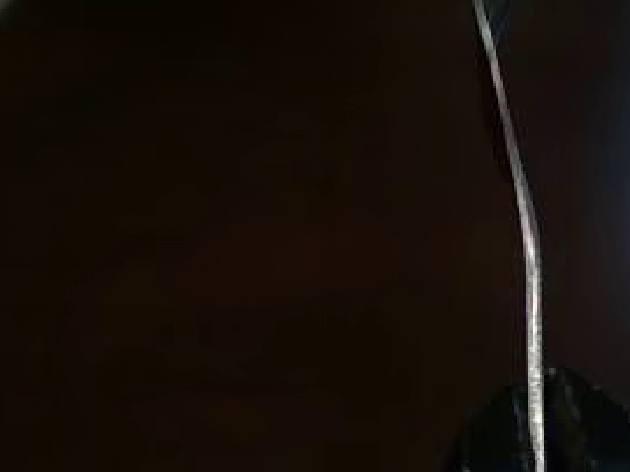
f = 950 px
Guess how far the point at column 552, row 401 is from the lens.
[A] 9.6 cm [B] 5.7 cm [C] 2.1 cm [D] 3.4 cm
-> [A] 9.6 cm
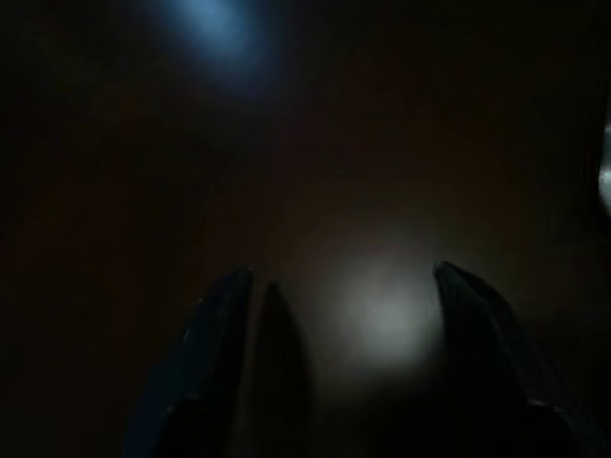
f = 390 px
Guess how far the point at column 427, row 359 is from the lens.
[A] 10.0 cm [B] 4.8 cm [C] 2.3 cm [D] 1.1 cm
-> [A] 10.0 cm
